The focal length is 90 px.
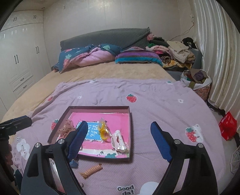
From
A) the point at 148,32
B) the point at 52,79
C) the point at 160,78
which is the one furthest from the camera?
the point at 148,32

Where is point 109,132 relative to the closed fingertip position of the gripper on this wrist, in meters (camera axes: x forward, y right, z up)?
(0.180, -0.036, -0.082)

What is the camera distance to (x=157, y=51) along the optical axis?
131.4cm

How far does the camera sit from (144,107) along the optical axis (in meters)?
0.418

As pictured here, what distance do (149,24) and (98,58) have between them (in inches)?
59.91

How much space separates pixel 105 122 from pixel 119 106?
10.6 cm

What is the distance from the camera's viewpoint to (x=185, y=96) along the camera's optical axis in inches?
17.76

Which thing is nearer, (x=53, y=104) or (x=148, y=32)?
(x=53, y=104)

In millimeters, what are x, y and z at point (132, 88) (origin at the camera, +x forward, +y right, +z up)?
(575, 85, 66)

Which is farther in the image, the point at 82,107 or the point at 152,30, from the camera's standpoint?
the point at 152,30

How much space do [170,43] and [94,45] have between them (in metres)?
1.440

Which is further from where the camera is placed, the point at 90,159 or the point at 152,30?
the point at 152,30

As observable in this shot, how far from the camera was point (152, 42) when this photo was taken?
1454 mm

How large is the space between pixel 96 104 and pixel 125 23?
2.073 meters

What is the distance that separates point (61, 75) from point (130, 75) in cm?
96.1

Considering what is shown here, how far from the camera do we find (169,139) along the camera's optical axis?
74 millimetres

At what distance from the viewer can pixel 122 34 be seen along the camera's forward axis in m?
1.631

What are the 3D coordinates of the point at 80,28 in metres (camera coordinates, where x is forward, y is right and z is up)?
(1.623, -0.959, 1.739)

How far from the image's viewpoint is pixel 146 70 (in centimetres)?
86.5

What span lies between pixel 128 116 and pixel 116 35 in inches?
75.20

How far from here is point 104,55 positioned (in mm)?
1205

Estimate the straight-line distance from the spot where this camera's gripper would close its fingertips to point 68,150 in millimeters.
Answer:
81

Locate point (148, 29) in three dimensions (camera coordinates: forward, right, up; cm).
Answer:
(154.0, 63.8, 152.0)

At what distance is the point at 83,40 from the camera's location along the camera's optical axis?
1.693m

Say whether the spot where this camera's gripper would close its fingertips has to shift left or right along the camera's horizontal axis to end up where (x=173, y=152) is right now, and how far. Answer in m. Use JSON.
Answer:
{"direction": "right", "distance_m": 0.046}

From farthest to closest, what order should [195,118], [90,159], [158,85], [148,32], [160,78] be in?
[148,32] > [160,78] > [158,85] > [195,118] > [90,159]

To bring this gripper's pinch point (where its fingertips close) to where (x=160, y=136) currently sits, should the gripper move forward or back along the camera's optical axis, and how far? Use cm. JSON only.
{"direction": "back", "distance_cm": 4.2}
